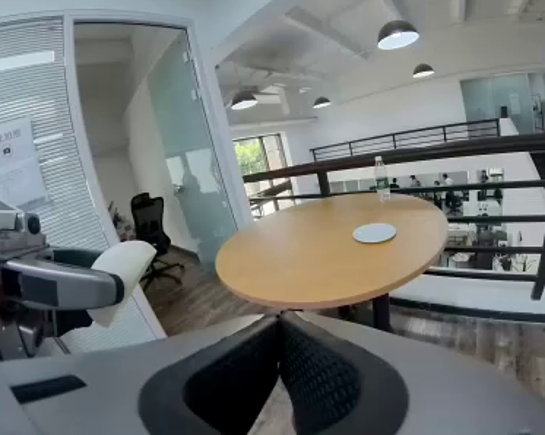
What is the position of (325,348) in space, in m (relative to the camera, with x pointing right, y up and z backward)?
(0.019, -0.048, -0.074)

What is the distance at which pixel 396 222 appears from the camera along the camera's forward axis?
77.9 centimetres

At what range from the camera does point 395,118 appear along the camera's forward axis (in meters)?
5.285

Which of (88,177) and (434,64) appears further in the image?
(434,64)

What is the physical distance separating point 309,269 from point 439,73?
647.7cm

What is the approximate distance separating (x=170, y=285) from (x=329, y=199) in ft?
7.047

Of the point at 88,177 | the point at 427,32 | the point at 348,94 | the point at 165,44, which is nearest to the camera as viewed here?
the point at 88,177

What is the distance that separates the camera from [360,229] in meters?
0.799

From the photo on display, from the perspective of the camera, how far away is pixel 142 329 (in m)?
1.502

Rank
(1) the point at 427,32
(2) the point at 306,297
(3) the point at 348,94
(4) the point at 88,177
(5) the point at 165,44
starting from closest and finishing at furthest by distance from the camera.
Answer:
(2) the point at 306,297 → (4) the point at 88,177 → (5) the point at 165,44 → (1) the point at 427,32 → (3) the point at 348,94

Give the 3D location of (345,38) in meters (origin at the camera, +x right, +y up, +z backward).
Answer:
(1.635, 4.078, -3.966)

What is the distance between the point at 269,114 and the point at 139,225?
4.348 meters

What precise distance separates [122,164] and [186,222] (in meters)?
2.291

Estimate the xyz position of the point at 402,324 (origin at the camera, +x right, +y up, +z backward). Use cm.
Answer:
(77.0, -65.9, -114.1)

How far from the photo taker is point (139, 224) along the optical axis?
2522mm

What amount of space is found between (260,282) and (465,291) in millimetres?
1274

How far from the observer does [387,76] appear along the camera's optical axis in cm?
483.9

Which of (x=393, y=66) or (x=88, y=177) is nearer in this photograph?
(x=88, y=177)

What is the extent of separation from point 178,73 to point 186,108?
0.323m

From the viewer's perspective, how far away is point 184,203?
89.36 inches

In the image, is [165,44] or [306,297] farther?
[165,44]

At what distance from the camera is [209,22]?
142.7cm

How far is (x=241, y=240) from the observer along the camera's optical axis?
106.3 centimetres
